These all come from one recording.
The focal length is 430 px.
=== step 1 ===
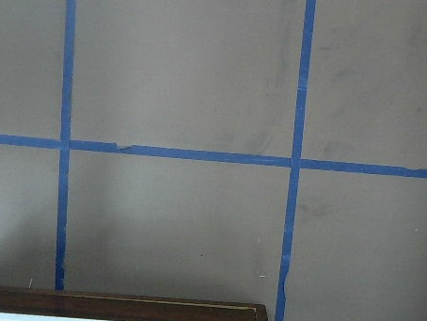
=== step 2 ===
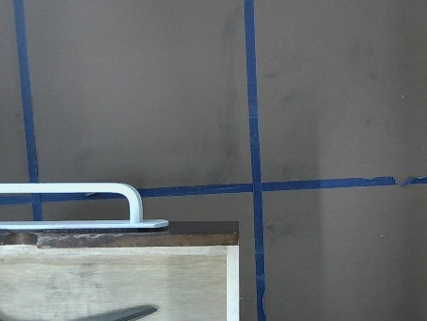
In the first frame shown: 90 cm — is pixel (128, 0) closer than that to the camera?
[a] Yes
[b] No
[a]
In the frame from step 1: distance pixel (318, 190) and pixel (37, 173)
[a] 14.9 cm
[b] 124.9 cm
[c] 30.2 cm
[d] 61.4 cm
[c]
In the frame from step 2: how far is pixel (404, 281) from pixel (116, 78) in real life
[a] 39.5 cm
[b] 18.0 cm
[a]
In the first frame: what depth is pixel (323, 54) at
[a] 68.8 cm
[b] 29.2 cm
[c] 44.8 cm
[c]
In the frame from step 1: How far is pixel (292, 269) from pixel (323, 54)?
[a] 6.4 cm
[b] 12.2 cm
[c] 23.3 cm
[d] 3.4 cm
[c]
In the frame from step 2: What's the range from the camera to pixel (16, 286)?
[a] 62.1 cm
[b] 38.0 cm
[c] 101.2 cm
[b]
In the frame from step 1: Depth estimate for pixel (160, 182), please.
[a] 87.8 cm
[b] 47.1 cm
[b]
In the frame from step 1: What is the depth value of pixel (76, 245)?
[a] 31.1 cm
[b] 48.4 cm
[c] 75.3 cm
[b]
